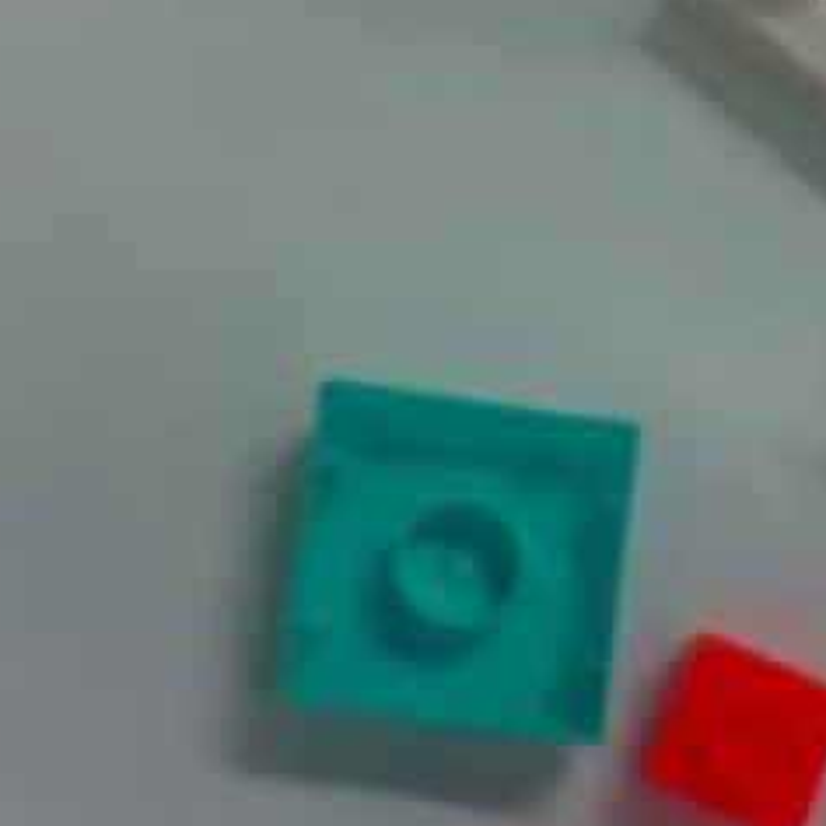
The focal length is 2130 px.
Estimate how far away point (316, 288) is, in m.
0.22
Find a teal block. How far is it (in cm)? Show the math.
Pixel: (453, 600)
Edge pixels: (437, 724), (483, 405)
Span in the image = √((483 - 437)² + (724 - 405)²) = 322 px
Real span ≈ 3.1 cm
Distance from the camera = focal length · real span / span in the image = 2130 · 3.1 / 322 = 20.5 cm
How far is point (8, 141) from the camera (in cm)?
22.7
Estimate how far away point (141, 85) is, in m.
0.23
